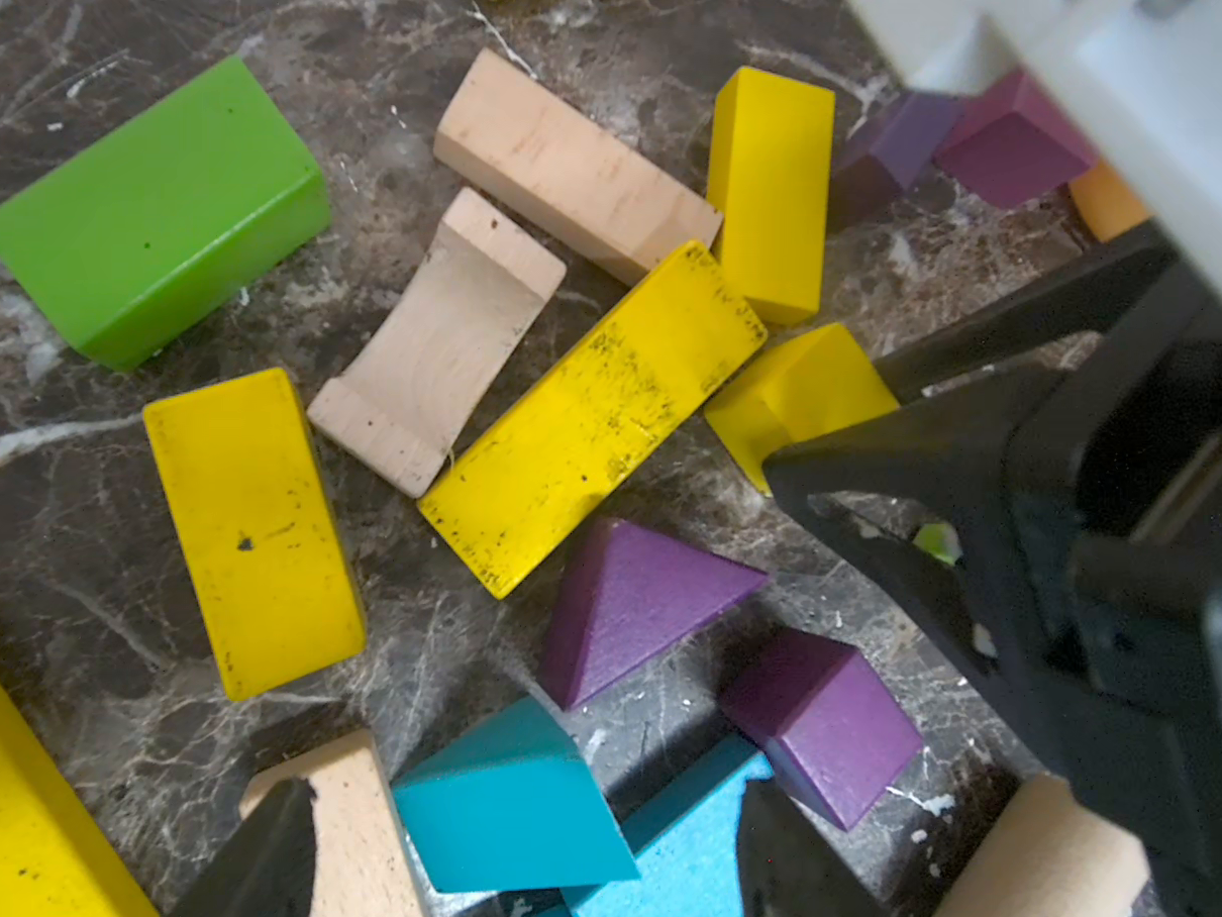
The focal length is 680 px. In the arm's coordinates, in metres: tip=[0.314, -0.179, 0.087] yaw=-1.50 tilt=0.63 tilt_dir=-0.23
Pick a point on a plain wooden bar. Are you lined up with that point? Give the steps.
Plain wooden bar: pixel (372, 887)
Where the gripper would land if it went straight down: (458, 687)
Gap right in the picture ≈ -0.021 m
Gap up in the picture ≈ -0.037 m
Picture right, in the arm's axes = (cos(yaw), sin(yaw)) = (cos(-1.50), sin(-1.50)) = (0.071, -0.997)
Picture up, in the arm's axes = (-sin(yaw), cos(yaw)) = (0.997, 0.071)
Move = gap right · picture right + gap up · picture up = -0.021 · (0.071, -0.997) + (-0.037) · (0.997, 0.071) = (-0.038, 0.018) m
Goal = tip + move = (0.314, -0.179) + (-0.038, 0.018) = (0.276, -0.161) m
Distance to move = √((-0.038)² + 0.018²) = 0.042 m
Lined up (within 0.02 m)? 0.042 ≥ 0.02, so no
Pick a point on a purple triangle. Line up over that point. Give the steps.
Purple triangle: pixel (635, 605)
Where the gripper would land if it went straight down: (458, 687)
Gap right in the picture ≈ 0.036 m
Gap up in the picture ≈ 0.021 m
Picture right, in the arm's axes = (cos(yaw), sin(yaw)) = (cos(-1.50), sin(-1.50)) = (0.071, -0.997)
Picture up, in the arm's axes = (-sin(yaw), cos(yaw)) = (0.997, 0.071)
Move = gap right · picture right + gap up · picture up = 0.036 · (0.071, -0.997) + 0.021 · (0.997, 0.071) = (0.023, -0.034) m
Goal = tip + move = (0.314, -0.179) + (0.023, -0.034) = (0.337, -0.213) m
Distance to move = √(0.023² + (-0.034)²) = 0.041 m
Lined up already (within 0.02 m)? 0.041 ≥ 0.02, so no
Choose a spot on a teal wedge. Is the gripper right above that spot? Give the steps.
Teal wedge: pixel (508, 817)
Where the gripper would land if it went straight down: (458, 687)
Gap right in the picture ≈ 0.008 m
Gap up in the picture ≈ -0.022 m
Picture right, in the arm's axes = (cos(yaw), sin(yaw)) = (cos(-1.50), sin(-1.50)) = (0.071, -0.997)
Picture up, in the arm's axes = (-sin(yaw), cos(yaw)) = (0.997, 0.071)
Move = gap right · picture right + gap up · picture up = 0.008 · (0.071, -0.997) + (-0.022) · (0.997, 0.071) = (-0.021, -0.010) m
Goal = tip + move = (0.314, -0.179) + (-0.021, -0.010) = (0.293, -0.189) m
Distance to move = √((-0.021)² + (-0.010)²) = 0.023 m
Lined up (within 0.02 m)? 0.023 ≥ 0.02, so no
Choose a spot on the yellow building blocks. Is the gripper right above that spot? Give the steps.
Yellow building blocks: pixel (250, 530)
Where the gripper would land if it went straight down: (458, 687)
Gap right in the picture ≈ -0.046 m
Gap up in the picture ≈ 0.036 m
Picture right, in the arm's axes = (cos(yaw), sin(yaw)) = (cos(-1.50), sin(-1.50)) = (0.071, -0.997)
Picture up, in the arm's axes = (-sin(yaw), cos(yaw)) = (0.997, 0.071)
Move = gap right · picture right + gap up · picture up = -0.046 · (0.071, -0.997) + 0.036 · (0.997, 0.071) = (0.033, 0.048) m
Goal = tip + move = (0.314, -0.179) + (0.033, 0.048) = (0.347, -0.131) m
Distance to move = √(0.033² + 0.048²) = 0.058 m
Lined up (within 0.02 m)? 0.058 ≥ 0.02, so no
